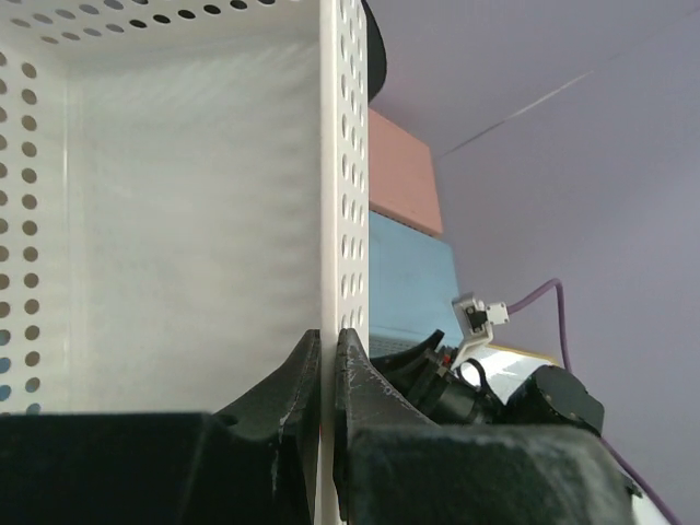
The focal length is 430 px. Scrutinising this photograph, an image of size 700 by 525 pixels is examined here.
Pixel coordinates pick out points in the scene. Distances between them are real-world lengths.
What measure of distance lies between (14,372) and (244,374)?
0.117 metres

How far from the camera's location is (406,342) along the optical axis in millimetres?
601

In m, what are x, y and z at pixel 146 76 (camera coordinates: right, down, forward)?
(-0.116, -0.105, 0.233)

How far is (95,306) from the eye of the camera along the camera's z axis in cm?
23.5

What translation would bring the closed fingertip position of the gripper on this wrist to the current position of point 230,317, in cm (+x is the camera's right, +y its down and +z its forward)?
(-5.5, 0.1, 6.8)

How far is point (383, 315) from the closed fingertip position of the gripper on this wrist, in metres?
0.435

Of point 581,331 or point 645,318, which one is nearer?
point 645,318

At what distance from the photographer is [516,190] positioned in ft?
2.837

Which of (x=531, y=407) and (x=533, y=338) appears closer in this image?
(x=531, y=407)

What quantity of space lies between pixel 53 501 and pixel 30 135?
0.872 ft

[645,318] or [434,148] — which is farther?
[434,148]

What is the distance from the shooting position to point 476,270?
2.997 feet

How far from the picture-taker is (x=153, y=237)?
0.228 m

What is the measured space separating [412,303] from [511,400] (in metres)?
0.270

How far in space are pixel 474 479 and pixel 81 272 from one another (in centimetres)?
26.4

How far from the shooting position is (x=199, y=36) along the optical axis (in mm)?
222

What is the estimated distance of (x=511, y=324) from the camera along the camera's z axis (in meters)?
0.851

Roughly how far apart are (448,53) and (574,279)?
45.5 cm

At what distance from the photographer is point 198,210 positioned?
0.222m

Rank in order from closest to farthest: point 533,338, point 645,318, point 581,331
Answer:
point 645,318, point 581,331, point 533,338

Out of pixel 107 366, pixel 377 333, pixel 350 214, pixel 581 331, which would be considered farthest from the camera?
pixel 581 331

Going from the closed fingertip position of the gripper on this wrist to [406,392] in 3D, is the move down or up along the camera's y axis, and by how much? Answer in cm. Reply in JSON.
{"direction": "down", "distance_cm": 9.0}

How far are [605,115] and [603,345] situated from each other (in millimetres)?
411

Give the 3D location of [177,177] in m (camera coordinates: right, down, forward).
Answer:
(-0.095, -0.047, 0.226)

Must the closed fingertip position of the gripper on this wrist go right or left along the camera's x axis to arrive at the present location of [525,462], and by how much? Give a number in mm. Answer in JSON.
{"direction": "right", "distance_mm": 21}

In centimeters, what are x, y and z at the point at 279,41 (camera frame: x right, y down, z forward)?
(-3.9, -11.5, 21.6)

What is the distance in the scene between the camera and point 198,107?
22.5 centimetres
